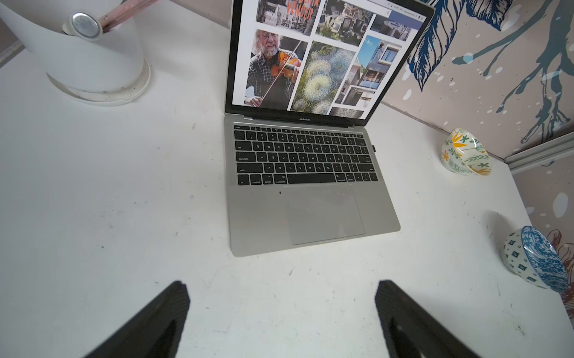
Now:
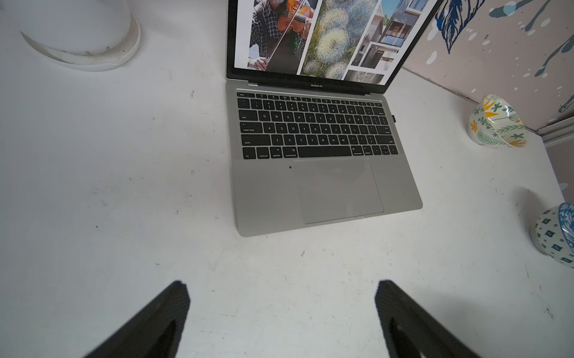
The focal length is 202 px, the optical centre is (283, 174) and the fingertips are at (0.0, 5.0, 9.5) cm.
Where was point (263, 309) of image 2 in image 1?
[253, 325]
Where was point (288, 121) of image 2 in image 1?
[279, 151]
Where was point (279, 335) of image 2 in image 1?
[267, 351]
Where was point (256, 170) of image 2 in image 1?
[250, 195]
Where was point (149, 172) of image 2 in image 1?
[152, 197]
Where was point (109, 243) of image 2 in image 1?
[112, 262]
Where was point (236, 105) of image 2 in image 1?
[233, 136]
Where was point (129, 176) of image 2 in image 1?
[134, 200]
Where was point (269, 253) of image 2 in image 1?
[260, 272]
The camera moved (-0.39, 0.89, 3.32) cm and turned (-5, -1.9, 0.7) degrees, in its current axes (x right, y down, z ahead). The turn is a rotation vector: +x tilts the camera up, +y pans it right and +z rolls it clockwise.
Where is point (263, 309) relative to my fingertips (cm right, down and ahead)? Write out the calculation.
In image 1: (253, 325)
Lens distortion: small
With the camera's turn undone = (253, 325) rotated by (5, 1.9, -0.7) degrees = (263, 299)
Parallax in y = 299 - 309 = -10 px
Pixels from centre = 299 - 174 = 125 px
Depth = (focal length · move down - pixels from centre · move ahead) / parallax = (202 · 0.89 - 125 · 3.32) / (-10) = (179.78 - 415) / (-10) = -235.22 / (-10) = 23.5 cm
Right of the camera ≈ -2.3 cm
Down from the camera ≈ 14.7 cm
From the fingertips = (right, down, depth) - fingertips = (-2.3, 14.7, 23.5) - (0.0, 5.0, 9.5) = (-2.3, 9.7, 14.0) cm
Is that point where the fingertips would close? no
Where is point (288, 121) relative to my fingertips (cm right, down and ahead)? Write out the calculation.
In image 1: (279, 151)
Lens distortion: small, but non-square pixels can throw off triangulation
Depth ≈ 31.3 cm
Right of the camera ≈ 0.8 cm
Down from the camera ≈ -7.7 cm
From the fingertips = (right, down, depth) - fingertips = (0.8, -7.7, 31.3) - (0.0, 5.0, 9.5) = (0.8, -12.7, 21.8) cm
Is that point where the fingertips would close? no
